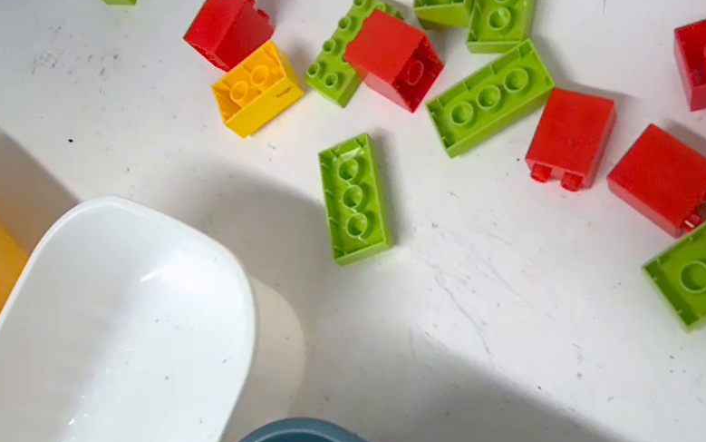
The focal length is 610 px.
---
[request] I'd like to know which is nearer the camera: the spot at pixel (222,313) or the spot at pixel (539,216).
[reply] The spot at pixel (539,216).
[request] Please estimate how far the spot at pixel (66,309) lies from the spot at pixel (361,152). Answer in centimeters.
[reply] 18.8 cm.
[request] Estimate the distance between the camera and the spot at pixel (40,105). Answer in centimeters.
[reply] 51.2 cm.
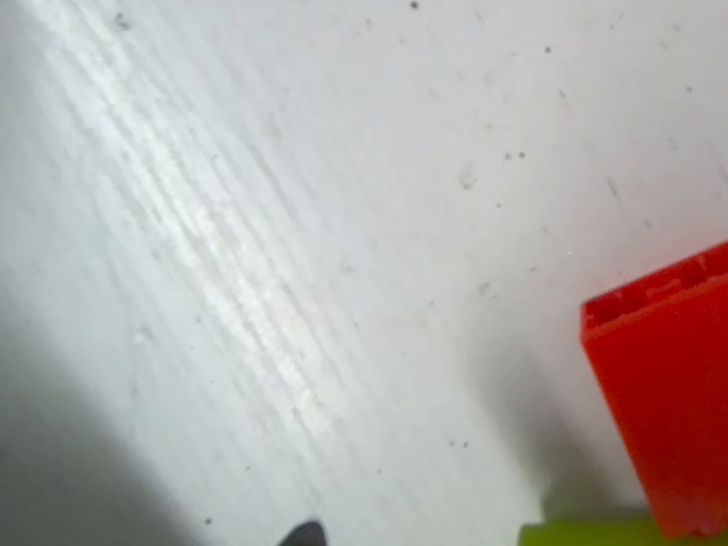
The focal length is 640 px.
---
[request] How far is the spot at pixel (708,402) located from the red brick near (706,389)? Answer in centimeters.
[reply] 0.2 cm.
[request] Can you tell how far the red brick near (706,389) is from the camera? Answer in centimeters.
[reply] 9.7 cm.
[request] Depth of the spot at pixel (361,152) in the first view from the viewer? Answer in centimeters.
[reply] 34.7 cm.
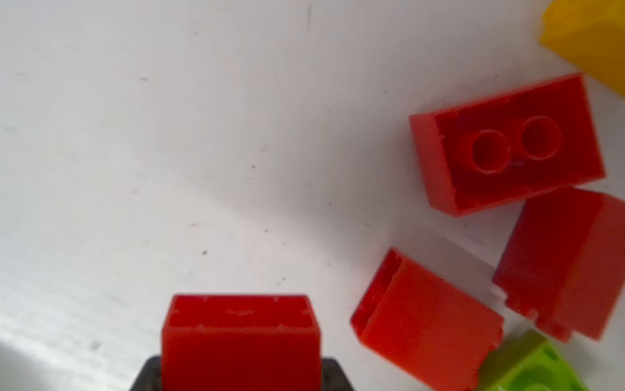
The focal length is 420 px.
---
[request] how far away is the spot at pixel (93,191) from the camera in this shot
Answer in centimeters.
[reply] 14.6 cm.
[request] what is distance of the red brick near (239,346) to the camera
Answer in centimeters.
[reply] 8.0 cm.
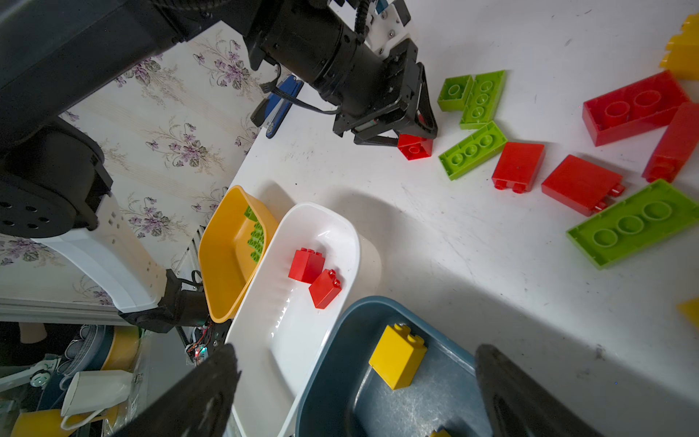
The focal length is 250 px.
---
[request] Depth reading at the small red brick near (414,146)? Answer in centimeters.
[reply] 30.0 cm.
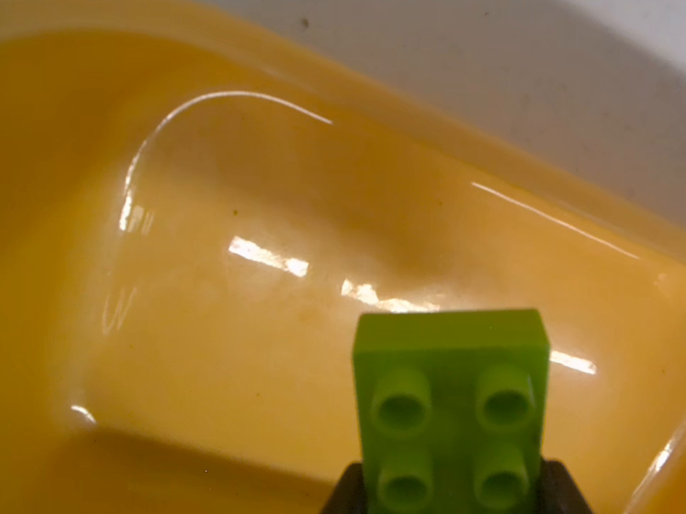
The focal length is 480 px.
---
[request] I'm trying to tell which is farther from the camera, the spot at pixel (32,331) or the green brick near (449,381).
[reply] The spot at pixel (32,331).
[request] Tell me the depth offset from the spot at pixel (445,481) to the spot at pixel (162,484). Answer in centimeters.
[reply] 9.7 cm.
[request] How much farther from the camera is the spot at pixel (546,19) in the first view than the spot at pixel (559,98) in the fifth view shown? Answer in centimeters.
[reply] 19.5 cm.
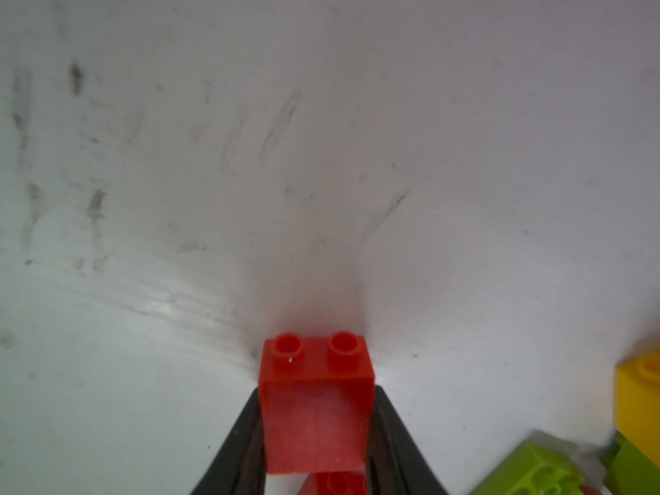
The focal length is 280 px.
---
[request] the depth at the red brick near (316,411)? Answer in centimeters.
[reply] 8.0 cm.
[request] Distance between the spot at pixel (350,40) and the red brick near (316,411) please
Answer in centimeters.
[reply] 9.1 cm.
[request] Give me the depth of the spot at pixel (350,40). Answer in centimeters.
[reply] 6.6 cm.
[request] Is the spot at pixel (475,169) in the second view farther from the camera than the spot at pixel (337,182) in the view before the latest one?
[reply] No.
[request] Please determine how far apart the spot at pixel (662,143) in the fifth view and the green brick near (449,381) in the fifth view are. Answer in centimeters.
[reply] 11.2 cm.
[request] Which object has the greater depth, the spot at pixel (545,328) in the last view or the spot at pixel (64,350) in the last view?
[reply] The spot at pixel (545,328) in the last view.
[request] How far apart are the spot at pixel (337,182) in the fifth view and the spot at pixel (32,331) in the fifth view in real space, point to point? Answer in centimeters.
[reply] 8.7 cm.
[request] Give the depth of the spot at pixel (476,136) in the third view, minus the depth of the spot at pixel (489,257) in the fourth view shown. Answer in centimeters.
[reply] -9.0 cm.
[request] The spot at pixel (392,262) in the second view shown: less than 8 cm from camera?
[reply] No.
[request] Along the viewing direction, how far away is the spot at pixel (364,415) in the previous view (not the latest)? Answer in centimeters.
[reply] 8.2 cm.
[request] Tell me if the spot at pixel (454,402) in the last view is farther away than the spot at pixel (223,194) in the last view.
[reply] Yes.
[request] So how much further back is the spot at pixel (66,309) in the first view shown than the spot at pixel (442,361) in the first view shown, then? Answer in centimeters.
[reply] 7.3 cm.
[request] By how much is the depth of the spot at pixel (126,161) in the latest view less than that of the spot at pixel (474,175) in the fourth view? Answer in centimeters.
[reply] 19.7 cm.
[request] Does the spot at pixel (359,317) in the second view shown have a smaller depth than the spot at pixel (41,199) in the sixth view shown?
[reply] No.
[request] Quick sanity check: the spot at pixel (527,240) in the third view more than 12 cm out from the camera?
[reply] Yes.
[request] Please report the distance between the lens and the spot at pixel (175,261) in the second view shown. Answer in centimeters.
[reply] 13.8 cm.
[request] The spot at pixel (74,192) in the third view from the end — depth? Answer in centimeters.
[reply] 24.2 cm.
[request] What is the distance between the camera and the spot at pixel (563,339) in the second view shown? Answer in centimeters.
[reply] 11.8 cm.
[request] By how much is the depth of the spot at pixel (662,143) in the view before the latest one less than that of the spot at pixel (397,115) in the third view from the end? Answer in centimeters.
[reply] 10.1 cm.
